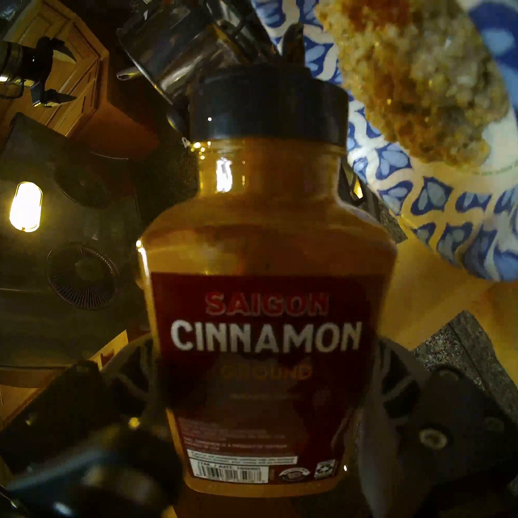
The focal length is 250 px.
Prompt: Looking at the picture, what's the actual width of the cinnamon at column 264, row 288?
(A) 7.5 centimeters
(B) 5.1 centimeters
(C) 16.0 centimeters
(D) 10.9 centimeters
Response: A

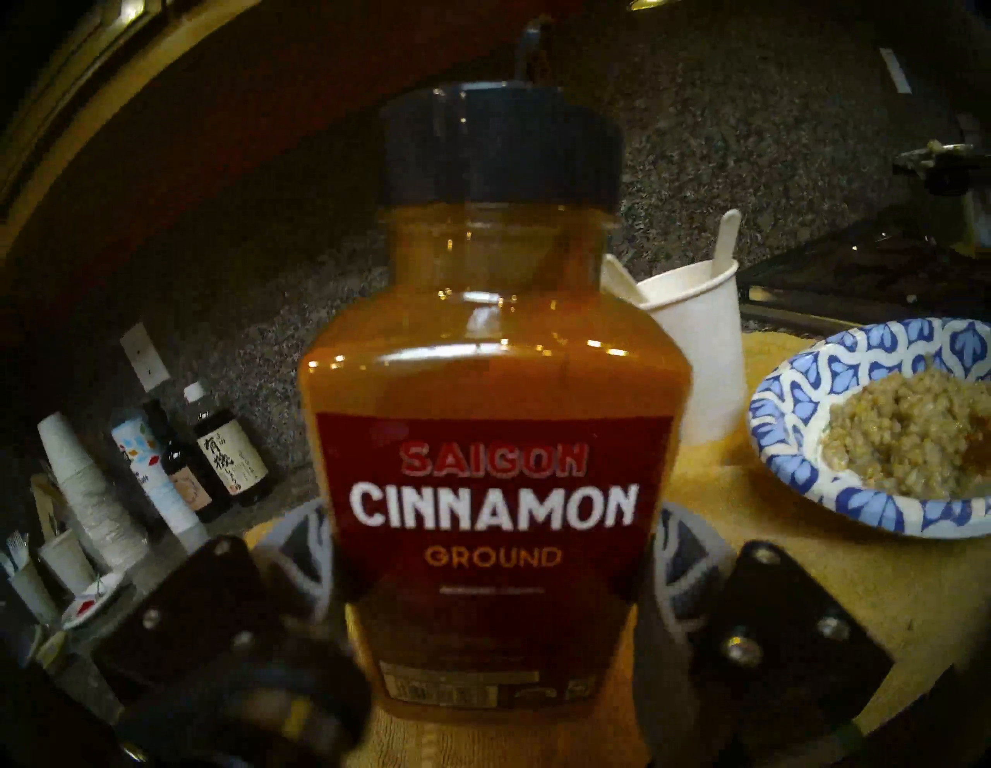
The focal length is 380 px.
Prompt: Looking at the picture, what's the actual width of the jar at column 491, row 423?
(A) 7.4 centimeters
(B) 3.6 centimeters
(C) 31.8 centimeters
(D) 15.4 centimeters
Response: A

